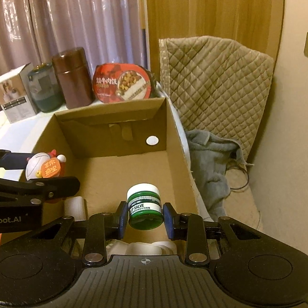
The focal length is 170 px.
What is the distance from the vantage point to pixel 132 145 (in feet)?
1.181

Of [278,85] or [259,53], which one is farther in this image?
[278,85]

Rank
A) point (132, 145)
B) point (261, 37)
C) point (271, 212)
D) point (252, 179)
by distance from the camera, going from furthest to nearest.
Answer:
point (252, 179) → point (271, 212) → point (261, 37) → point (132, 145)

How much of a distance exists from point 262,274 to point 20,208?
118 mm

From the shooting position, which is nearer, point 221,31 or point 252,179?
point 221,31

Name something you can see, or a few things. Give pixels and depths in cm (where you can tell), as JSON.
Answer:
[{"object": "salve jar", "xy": [145, 206], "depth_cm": 12.6}, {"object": "cardboard box", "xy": [177, 152]}, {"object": "white roll", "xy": [75, 207], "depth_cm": 27.4}]

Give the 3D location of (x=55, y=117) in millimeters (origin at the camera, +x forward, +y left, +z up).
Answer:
(289, 181, 70)

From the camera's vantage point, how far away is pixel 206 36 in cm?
45.3

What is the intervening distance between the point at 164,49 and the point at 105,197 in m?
0.441

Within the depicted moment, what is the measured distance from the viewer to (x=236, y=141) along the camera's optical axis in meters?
0.627

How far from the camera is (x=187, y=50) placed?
469 mm

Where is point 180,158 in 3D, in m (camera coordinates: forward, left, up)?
(0.226, -0.033, -0.006)

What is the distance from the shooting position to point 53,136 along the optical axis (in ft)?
0.921

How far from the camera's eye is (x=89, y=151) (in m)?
0.363

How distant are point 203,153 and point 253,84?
32.0cm

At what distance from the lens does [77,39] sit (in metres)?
1.087

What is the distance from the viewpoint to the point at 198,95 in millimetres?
553

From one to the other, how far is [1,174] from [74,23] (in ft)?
4.110
